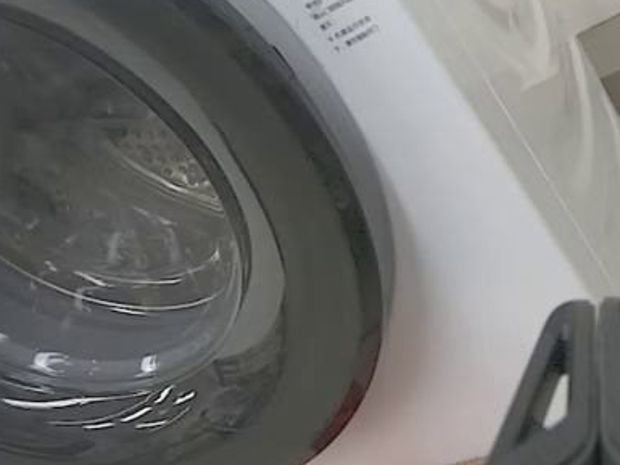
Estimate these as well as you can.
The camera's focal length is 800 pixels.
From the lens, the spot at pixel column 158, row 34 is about 44.8 cm away.
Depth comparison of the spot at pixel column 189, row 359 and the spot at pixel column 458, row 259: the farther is the spot at pixel column 189, row 359.
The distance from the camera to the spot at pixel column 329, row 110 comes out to 45.9 cm.
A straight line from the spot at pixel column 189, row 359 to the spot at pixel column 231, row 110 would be 25.5 cm long.
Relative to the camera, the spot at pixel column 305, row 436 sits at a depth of 58.8 cm.
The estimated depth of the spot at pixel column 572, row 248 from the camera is 50.9 cm.
